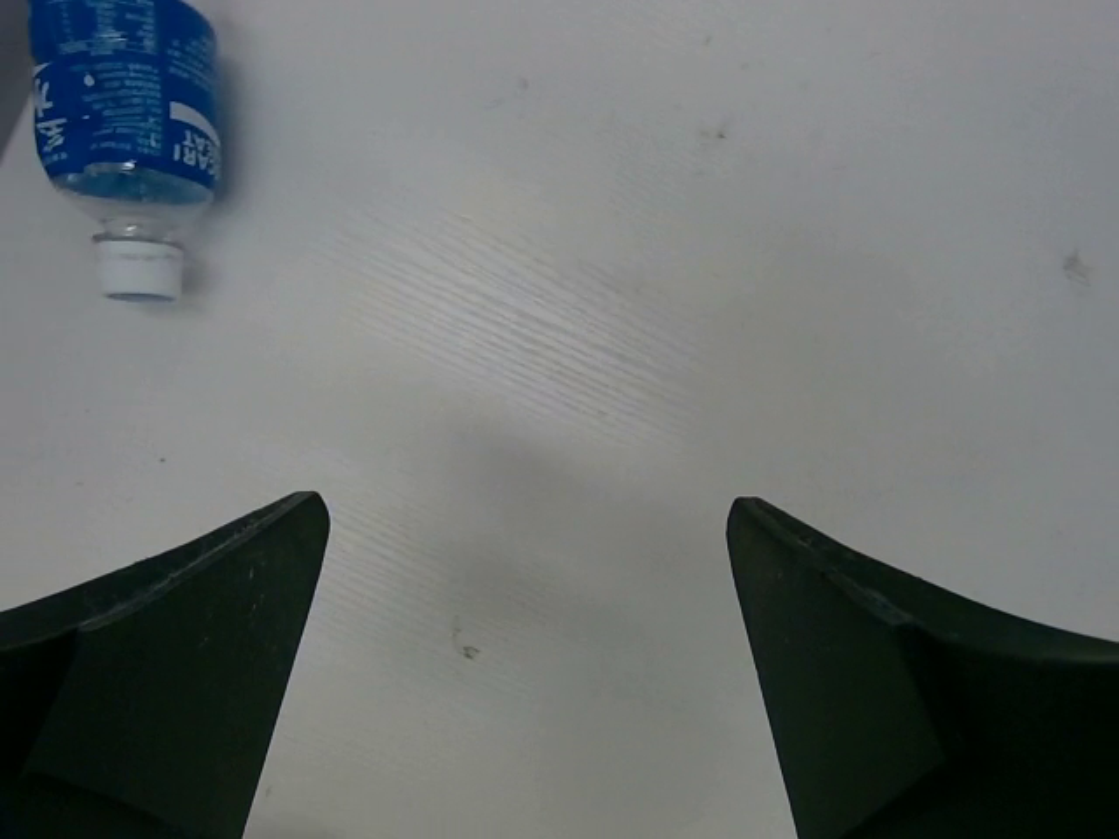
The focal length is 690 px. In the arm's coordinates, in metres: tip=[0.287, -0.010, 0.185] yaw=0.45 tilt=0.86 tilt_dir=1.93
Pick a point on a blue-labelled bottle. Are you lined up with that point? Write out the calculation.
Blue-labelled bottle: pixel (132, 105)
Spot straight below the gripper: (504, 454)
Gap right in the picture ≈ -0.138 m
Gap up in the picture ≈ 0.132 m
Picture right, in the arm's axes = (cos(yaw), sin(yaw)) = (cos(0.45), sin(0.45)) = (0.900, 0.435)
Picture up, in the arm's axes = (-sin(yaw), cos(yaw)) = (-0.435, 0.900)
Move = gap right × picture right + gap up × picture up = -0.138 × (0.900, 0.435) + 0.132 × (-0.435, 0.900) = (-0.182, 0.059) m
Target = tip + move = (0.287, -0.010) + (-0.182, 0.059) = (0.105, 0.049) m
Length of the move = √((-0.182)² + 0.059²) = 0.191 m
Lined up (within 0.02 m)? 0.191 ≥ 0.02, so no
